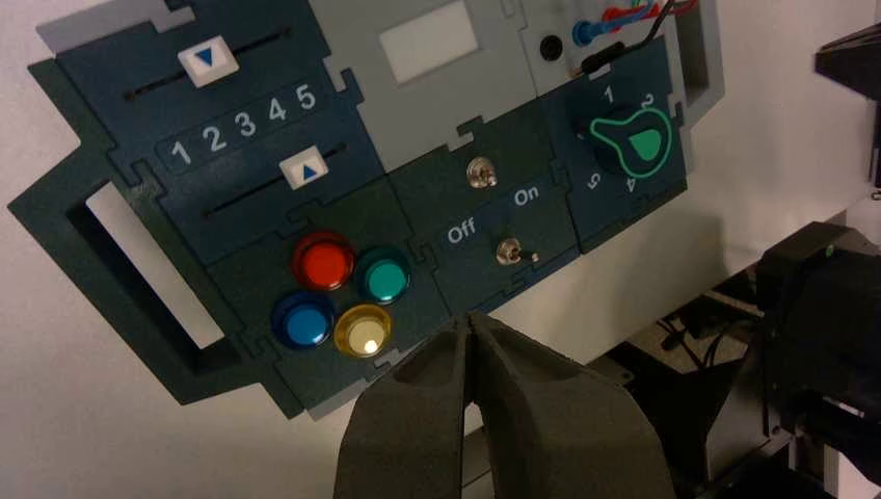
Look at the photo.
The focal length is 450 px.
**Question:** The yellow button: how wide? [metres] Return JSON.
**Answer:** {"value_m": 0.031}

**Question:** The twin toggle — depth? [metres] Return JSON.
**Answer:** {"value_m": 0.252}

